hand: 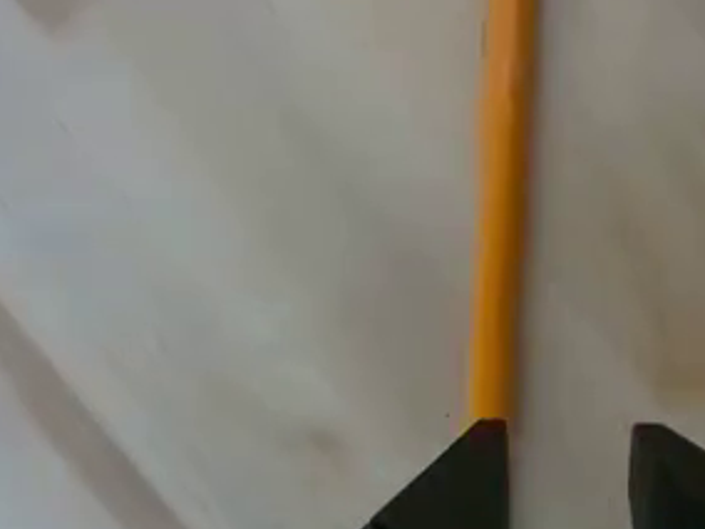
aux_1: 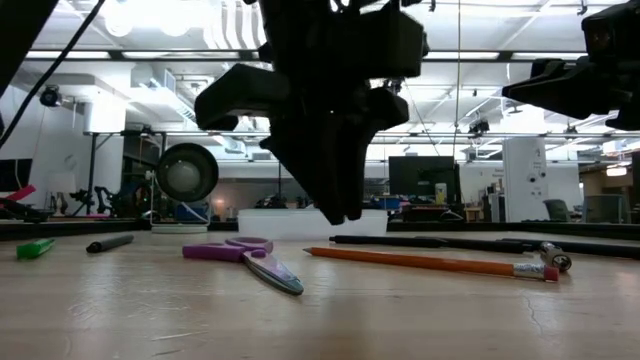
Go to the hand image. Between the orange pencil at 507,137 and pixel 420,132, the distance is 16 mm.
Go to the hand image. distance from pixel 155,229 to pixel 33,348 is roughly 37 mm
